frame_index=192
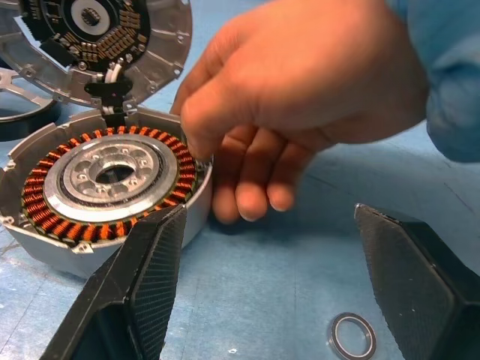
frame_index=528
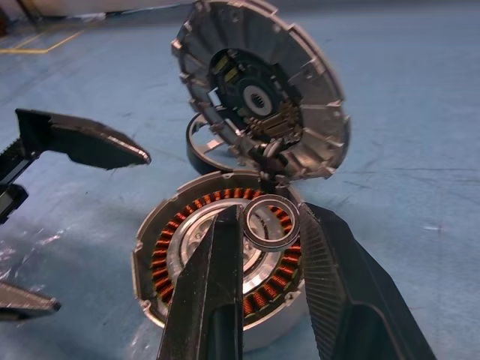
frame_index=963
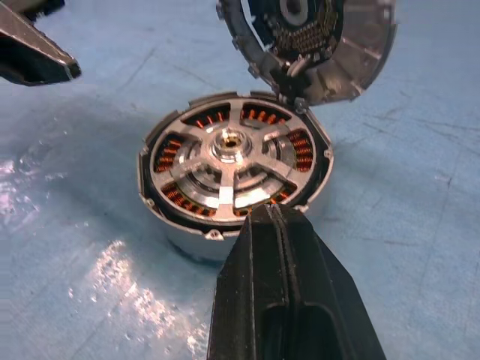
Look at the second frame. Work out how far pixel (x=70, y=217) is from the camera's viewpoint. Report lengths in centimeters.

approx. 22.3 centimetres

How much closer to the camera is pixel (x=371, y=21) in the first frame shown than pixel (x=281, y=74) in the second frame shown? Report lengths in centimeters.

2.4 centimetres

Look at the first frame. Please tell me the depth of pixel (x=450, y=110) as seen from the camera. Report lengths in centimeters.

approx. 8.1 centimetres

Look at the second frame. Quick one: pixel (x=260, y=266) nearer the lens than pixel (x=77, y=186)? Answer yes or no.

yes

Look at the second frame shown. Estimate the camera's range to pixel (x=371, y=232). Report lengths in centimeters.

approx. 16.6 centimetres

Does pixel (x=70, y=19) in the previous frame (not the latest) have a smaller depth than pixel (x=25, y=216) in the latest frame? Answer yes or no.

no

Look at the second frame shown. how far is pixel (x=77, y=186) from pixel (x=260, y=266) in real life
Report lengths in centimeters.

approx. 18.9 centimetres

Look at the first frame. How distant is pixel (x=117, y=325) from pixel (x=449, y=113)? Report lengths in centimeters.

approx. 9.9 centimetres

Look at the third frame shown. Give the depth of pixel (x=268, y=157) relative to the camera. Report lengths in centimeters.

approx. 14.0 centimetres

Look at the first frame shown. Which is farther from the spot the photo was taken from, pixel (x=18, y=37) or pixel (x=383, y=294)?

pixel (x=18, y=37)

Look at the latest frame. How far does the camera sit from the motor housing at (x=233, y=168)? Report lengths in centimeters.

approx. 13.7 centimetres

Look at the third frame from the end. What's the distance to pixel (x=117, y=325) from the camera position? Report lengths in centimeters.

approx. 5.8 centimetres

